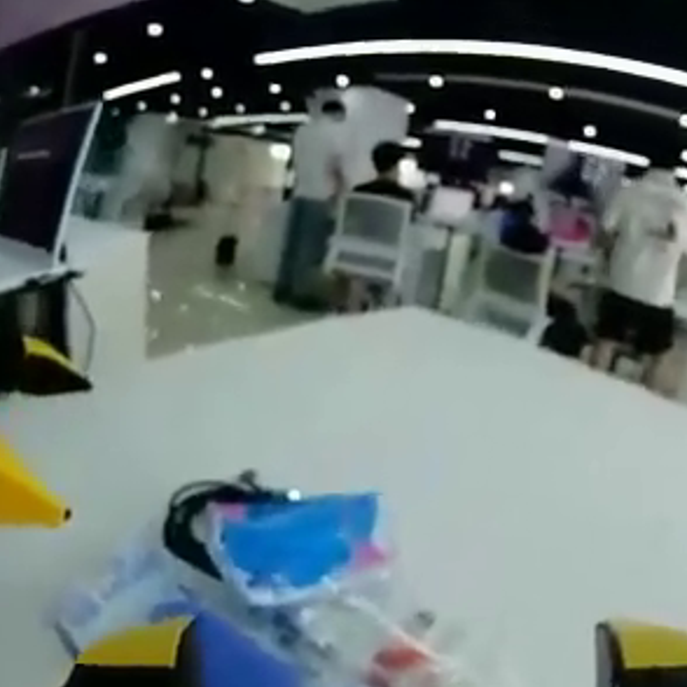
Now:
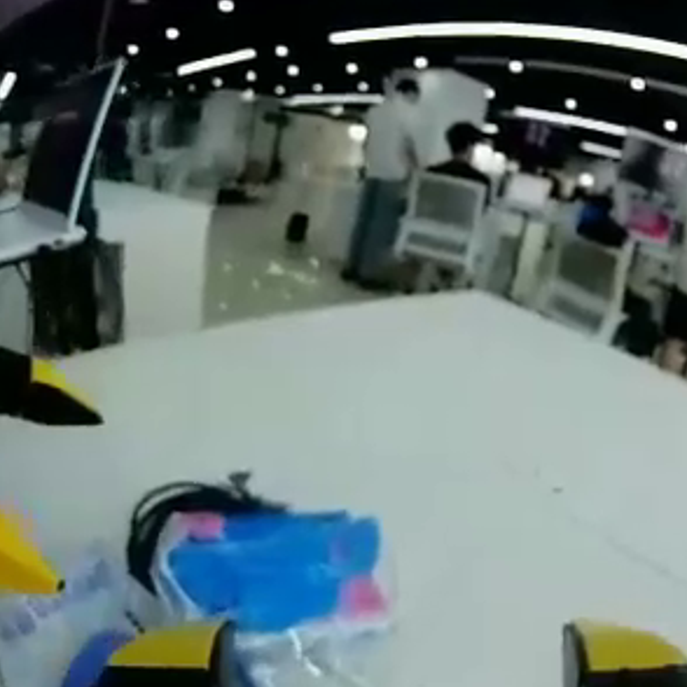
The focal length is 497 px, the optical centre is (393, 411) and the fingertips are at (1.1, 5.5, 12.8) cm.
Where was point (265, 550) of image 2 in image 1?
[284, 525]
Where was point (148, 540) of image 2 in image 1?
[183, 525]
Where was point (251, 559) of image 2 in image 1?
[275, 532]
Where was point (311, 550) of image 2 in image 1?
[323, 522]
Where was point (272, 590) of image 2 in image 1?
[298, 554]
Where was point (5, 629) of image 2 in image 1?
[75, 616]
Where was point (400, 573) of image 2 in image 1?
[399, 535]
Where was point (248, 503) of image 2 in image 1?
[261, 494]
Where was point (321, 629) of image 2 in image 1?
[340, 581]
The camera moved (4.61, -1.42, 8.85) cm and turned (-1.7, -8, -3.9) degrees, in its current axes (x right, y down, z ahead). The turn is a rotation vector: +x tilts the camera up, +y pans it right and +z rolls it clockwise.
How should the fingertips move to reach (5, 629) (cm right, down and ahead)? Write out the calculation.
Same point in image 1: (75, 616)
Lens distortion: too large to triangulate
Depth ≈ 20.7 cm
Right of the camera ≈ -23.1 cm
Down from the camera ≈ 13.0 cm
From the fingertips = (right, down, depth) − fingertips = (-23.1, 13.0, 20.7) − (1.1, 5.5, 12.8) = (-24.2, 7.5, 7.9) cm
Is that point where the fingertips would close? no
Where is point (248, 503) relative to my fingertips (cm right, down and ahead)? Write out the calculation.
Same point in image 1: (261, 494)
Lens distortion: small
Without the rotation = (261, 494) rotated by (1.7, 8, 3.9) degrees = (329, 470)
Parallax in x = 329 − 248 = 81 px
Pixels from centre = 329 − 393 = -64 px
Depth = (focal length × move right − pixels from centre × move ahead) / parallax = (497 × 4.61 − (-64) × 8.85) / 81 = (2291.17 − (-566.4)) / 81 = 2857.57 / 81 = 35.3 cm
Right of the camera ≈ -10.7 cm
Down from the camera ≈ 6.8 cm
From the fingertips = (right, down, depth) − fingertips = (-10.7, 6.8, 35.3) − (1.1, 5.5, 12.8) = (-11.8, 1.3, 22.5) cm
Is that point where the fingertips would close? no
